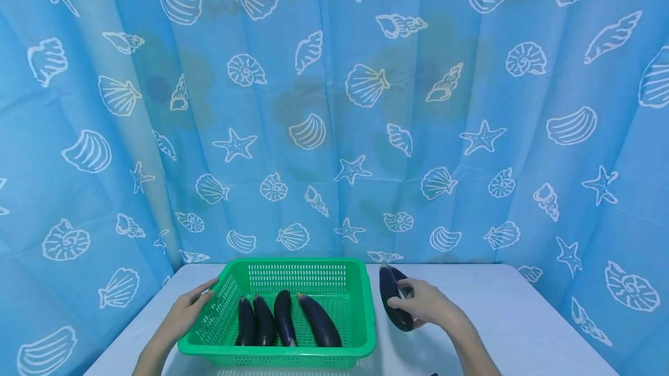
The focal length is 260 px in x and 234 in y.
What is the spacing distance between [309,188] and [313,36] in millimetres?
383

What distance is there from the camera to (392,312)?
0.479 metres

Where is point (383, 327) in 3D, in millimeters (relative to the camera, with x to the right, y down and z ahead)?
(122, 345, 581)

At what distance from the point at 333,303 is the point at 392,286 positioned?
0.184 meters

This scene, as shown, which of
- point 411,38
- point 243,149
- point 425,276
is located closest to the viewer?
point 411,38

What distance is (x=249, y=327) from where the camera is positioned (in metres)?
0.541

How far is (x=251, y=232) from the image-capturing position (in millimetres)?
753

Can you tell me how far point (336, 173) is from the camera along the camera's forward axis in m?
0.655

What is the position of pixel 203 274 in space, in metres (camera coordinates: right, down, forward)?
(-0.368, 0.278, 0.758)

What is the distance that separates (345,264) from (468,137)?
461 millimetres

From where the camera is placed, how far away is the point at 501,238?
748 mm

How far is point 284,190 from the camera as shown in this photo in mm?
710

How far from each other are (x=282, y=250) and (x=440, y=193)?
484 mm

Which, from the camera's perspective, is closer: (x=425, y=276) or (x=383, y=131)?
(x=383, y=131)

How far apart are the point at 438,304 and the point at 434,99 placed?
469 millimetres

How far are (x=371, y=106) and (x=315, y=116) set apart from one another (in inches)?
5.20

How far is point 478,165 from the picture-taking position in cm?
65.7

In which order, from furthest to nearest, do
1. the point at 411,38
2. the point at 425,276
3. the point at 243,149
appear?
1. the point at 425,276
2. the point at 243,149
3. the point at 411,38

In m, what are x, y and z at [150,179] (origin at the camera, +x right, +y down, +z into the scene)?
(-0.486, -0.029, 0.708)

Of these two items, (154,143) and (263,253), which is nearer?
(154,143)

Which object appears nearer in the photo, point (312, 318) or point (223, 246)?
point (312, 318)

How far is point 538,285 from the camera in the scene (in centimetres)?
72.0

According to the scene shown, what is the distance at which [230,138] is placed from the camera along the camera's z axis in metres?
0.636
